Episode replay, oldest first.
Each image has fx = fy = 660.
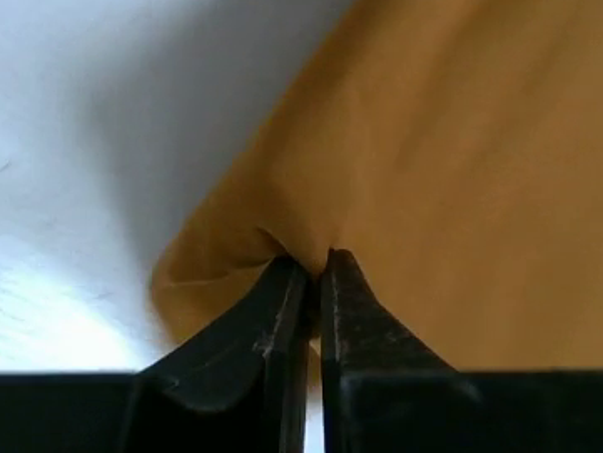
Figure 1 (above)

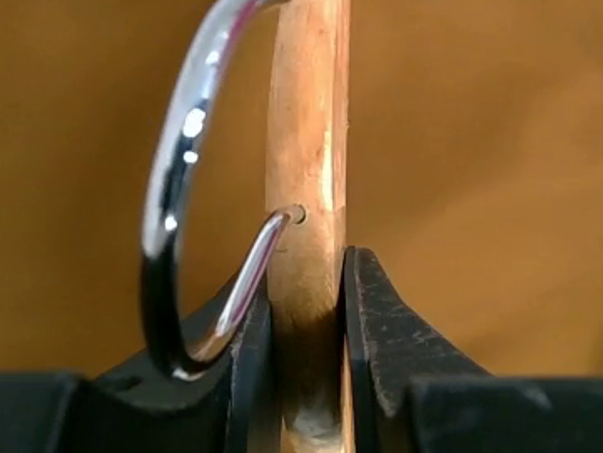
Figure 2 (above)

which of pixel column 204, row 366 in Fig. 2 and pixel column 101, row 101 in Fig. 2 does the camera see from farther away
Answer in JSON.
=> {"estimate": "pixel column 101, row 101 in Fig. 2"}
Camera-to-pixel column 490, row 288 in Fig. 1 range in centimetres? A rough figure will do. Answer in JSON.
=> {"estimate_cm": 25}
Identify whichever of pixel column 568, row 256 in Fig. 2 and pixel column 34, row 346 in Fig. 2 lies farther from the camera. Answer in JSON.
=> {"estimate": "pixel column 568, row 256 in Fig. 2"}
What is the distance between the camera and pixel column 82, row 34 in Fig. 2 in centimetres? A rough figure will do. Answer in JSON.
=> {"estimate_cm": 19}
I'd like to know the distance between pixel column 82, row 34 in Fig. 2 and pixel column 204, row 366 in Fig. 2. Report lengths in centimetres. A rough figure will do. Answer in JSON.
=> {"estimate_cm": 14}
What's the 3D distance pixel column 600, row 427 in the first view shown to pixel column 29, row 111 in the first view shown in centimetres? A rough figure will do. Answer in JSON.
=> {"estimate_cm": 17}
